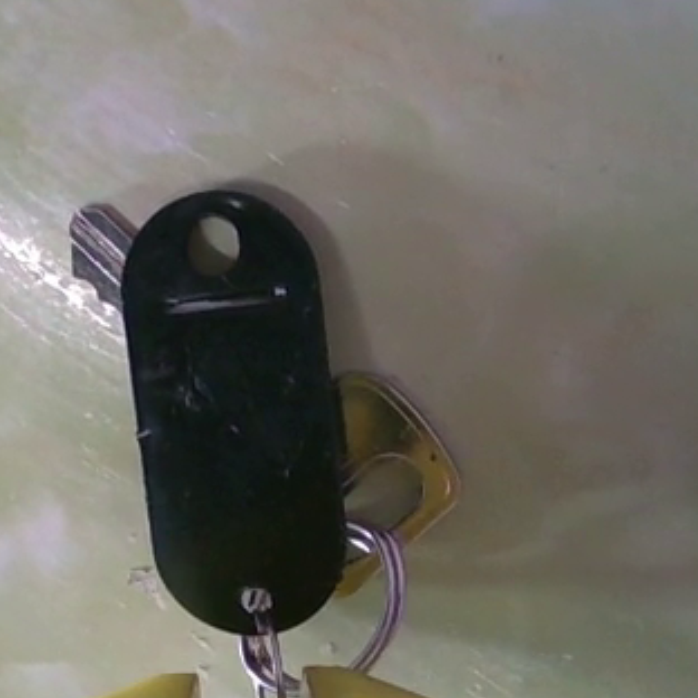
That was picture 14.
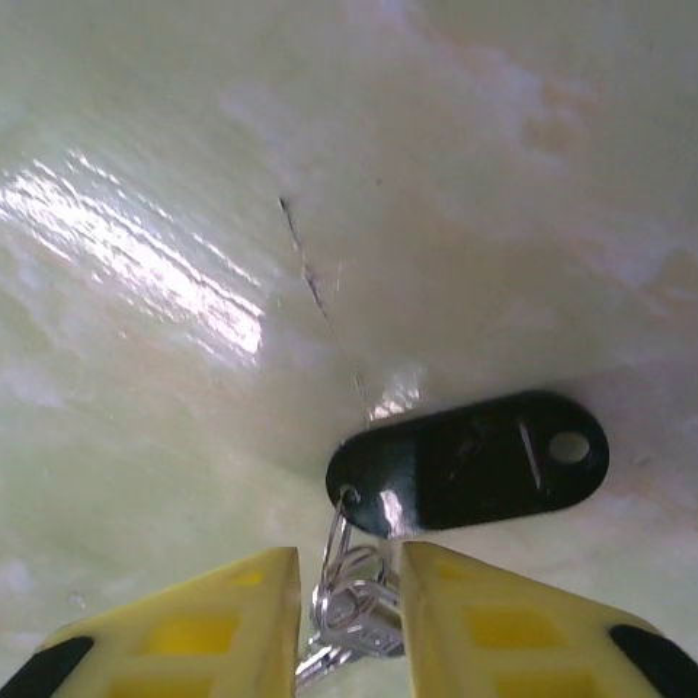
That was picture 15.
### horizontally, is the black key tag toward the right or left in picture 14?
left

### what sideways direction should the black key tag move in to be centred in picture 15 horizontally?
left

